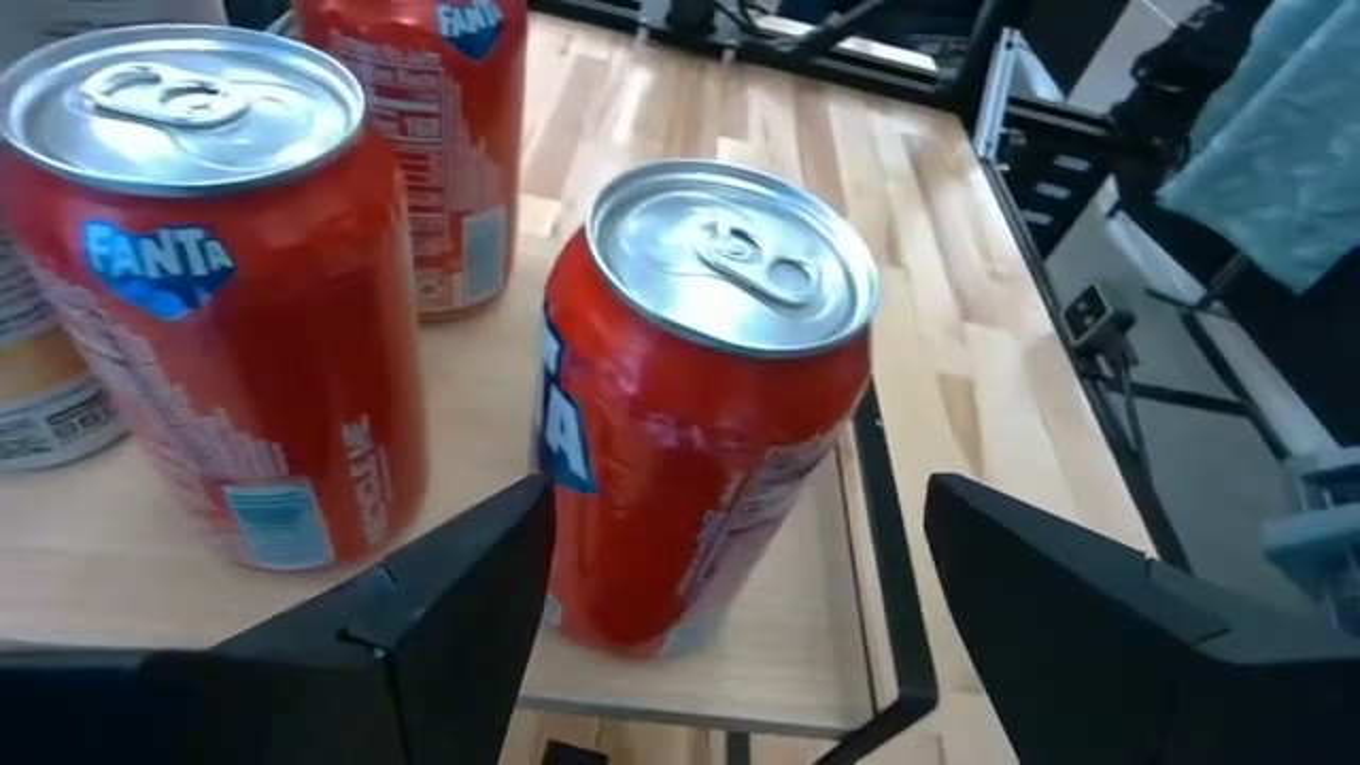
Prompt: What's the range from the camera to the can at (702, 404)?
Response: Approximately 0.115 m.

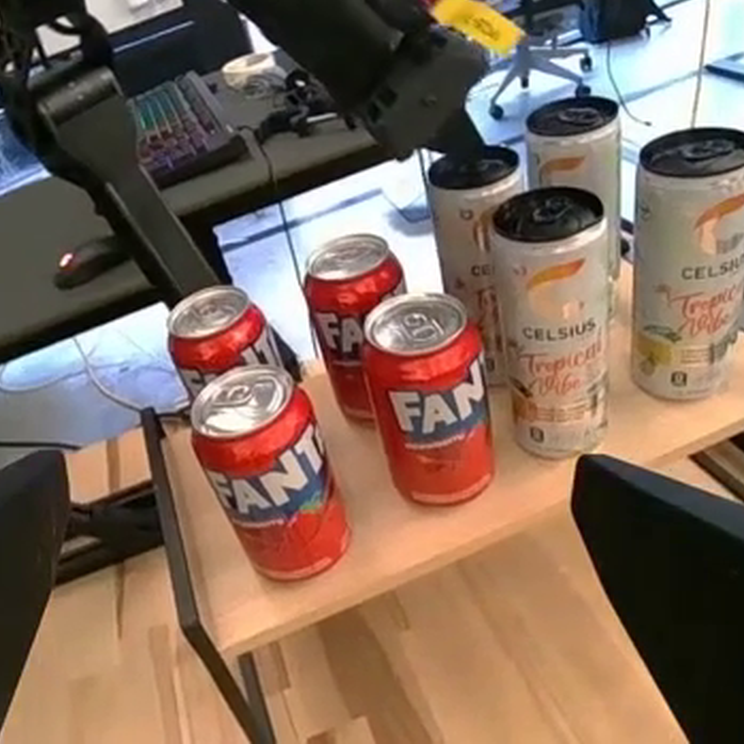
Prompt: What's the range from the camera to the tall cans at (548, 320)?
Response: Approximately 0.358 m.

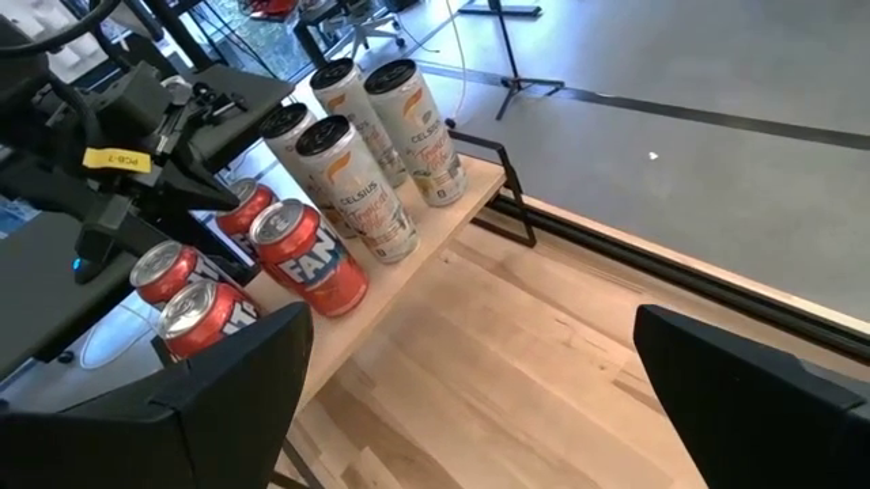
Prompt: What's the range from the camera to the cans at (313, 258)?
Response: Approximately 0.391 m.

